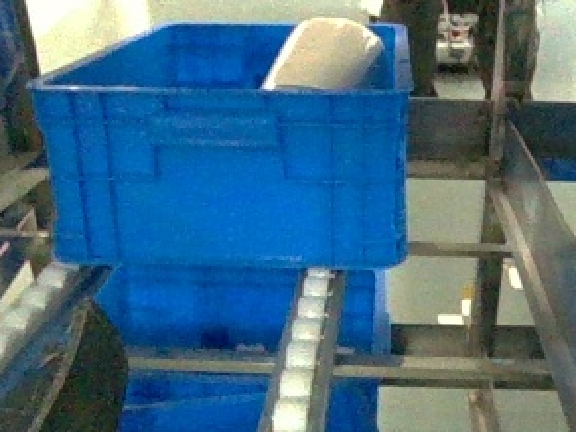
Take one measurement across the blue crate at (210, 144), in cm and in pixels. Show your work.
Physical size: about 29.7 cm
Edge pixels: (49, 141), (406, 148)
Apparent size = sqrt((406 - 49)^2 + (148 - 141)^2) = 357 px
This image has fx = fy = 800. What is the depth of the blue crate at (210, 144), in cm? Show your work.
Depth = focal length * physical size / apparent size = 800 * 29.7 / 357 = 66.6 cm
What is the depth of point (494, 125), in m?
1.049
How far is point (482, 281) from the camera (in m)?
1.180
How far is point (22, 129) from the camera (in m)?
1.032
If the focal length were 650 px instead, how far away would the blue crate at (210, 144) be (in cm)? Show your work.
Depth = focal length * physical size / apparent size = 650 * 29.7 / 357 = 54.1 cm
